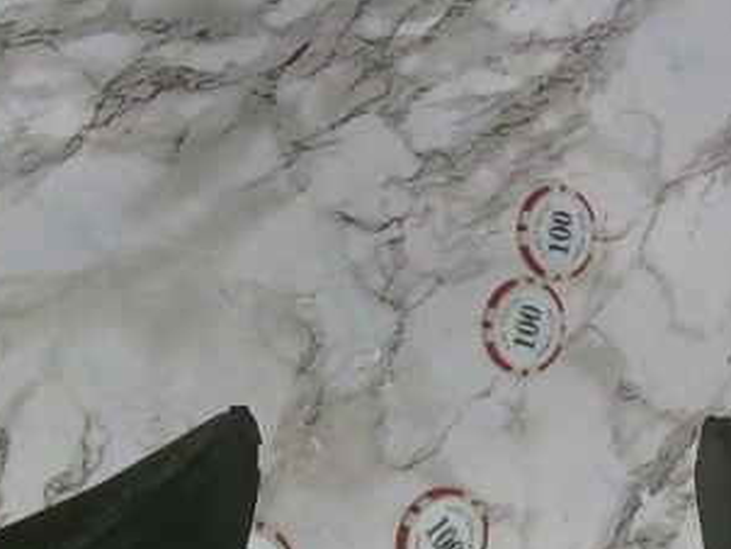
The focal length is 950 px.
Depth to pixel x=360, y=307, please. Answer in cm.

Approx. 35.3 centimeters.

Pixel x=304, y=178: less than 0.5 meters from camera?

Yes.

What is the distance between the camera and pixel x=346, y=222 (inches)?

Approx. 13.8 inches.

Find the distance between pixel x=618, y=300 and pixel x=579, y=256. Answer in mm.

Approx. 31 millimeters.

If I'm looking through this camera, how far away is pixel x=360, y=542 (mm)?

Approx. 353 millimeters.

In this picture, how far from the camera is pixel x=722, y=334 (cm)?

Approx. 44.0 centimeters.

